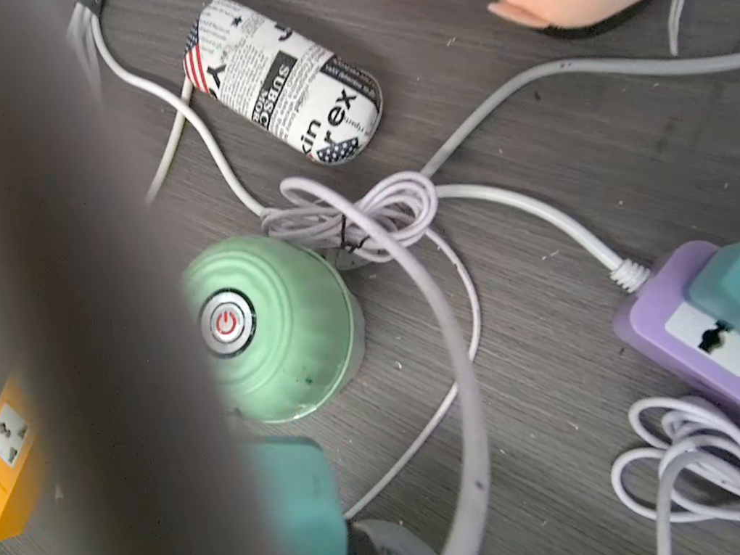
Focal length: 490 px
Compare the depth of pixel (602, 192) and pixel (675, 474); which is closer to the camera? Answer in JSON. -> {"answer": "pixel (675, 474)"}
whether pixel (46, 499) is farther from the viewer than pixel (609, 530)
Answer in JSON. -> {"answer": true}
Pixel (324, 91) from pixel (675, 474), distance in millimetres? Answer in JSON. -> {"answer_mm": 249}
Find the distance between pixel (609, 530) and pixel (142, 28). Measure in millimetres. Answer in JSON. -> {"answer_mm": 456}
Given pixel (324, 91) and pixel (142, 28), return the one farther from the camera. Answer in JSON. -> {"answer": "pixel (142, 28)"}
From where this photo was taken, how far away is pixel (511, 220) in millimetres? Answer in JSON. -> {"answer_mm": 299}
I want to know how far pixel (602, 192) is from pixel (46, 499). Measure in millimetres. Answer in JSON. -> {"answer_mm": 431}
